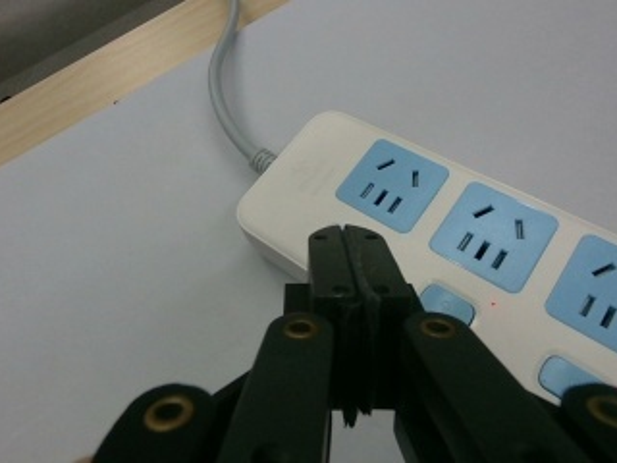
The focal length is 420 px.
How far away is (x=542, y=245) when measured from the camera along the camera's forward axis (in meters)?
0.144

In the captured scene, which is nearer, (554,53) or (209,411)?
(209,411)

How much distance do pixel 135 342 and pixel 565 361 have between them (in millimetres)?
168

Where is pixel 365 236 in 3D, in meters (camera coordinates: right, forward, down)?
(0.016, 0.115, 0.001)

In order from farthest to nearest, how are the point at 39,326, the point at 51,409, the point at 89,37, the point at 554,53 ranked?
the point at 89,37 → the point at 554,53 → the point at 39,326 → the point at 51,409

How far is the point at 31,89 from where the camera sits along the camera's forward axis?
335 millimetres

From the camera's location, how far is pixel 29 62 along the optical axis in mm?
1535

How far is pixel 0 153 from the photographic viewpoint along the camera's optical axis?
30.1cm

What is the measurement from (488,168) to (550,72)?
7.1 centimetres

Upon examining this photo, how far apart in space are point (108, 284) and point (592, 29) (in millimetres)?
288

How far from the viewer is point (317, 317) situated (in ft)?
0.246

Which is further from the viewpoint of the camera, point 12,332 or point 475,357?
point 12,332

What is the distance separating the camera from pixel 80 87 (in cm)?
32.2

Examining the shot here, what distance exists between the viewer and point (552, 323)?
133 millimetres

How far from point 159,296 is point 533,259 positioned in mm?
158

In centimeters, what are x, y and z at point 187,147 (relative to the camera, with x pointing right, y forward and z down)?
(-6.9, 23.7, -4.8)

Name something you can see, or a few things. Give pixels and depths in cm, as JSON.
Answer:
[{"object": "power strip", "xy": [481, 236], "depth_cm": 15.0}, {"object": "small blue switch", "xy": [448, 301], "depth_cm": 14.2}]

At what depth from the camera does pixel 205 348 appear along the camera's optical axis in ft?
0.592
